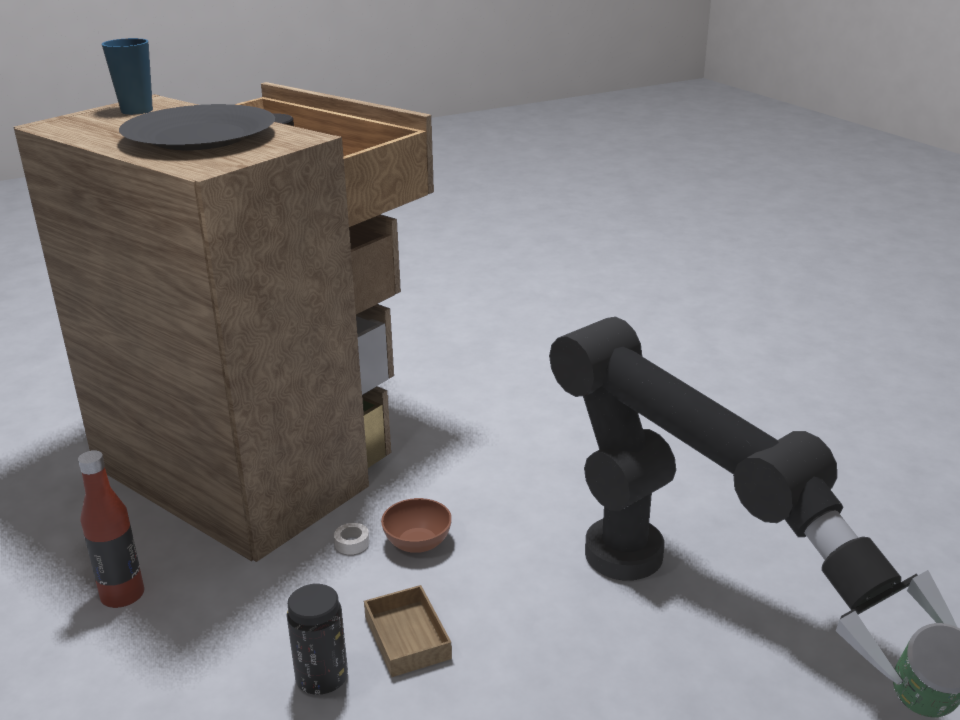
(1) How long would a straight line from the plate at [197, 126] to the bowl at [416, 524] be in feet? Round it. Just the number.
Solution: 2
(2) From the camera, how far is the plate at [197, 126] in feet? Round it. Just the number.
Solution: 5
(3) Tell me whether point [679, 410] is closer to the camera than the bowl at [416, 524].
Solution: Yes
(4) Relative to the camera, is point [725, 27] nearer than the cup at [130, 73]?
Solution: No
